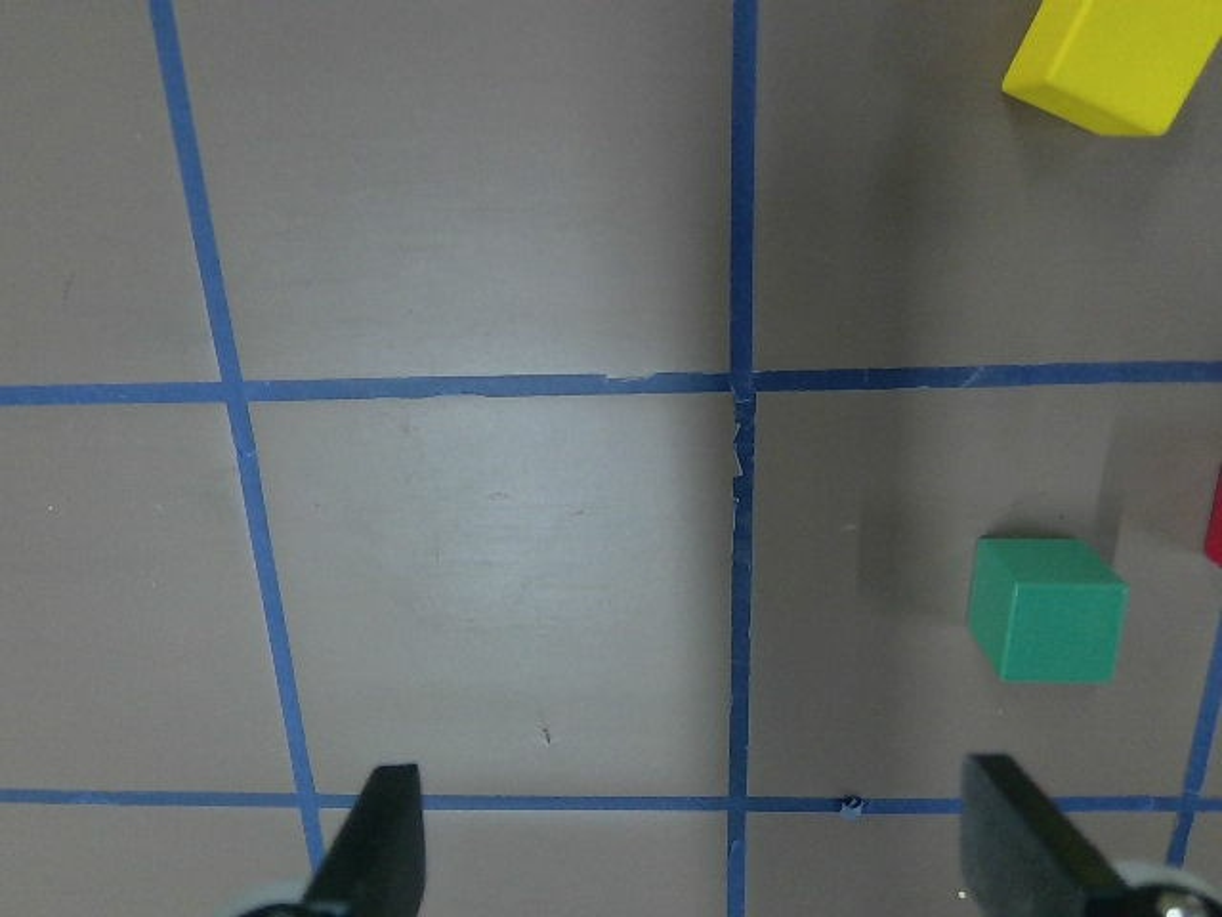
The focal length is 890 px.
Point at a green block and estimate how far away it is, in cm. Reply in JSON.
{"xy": [1045, 616], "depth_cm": 38.4}
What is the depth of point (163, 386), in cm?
42.2
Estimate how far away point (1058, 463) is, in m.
0.413
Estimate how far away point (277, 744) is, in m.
0.488
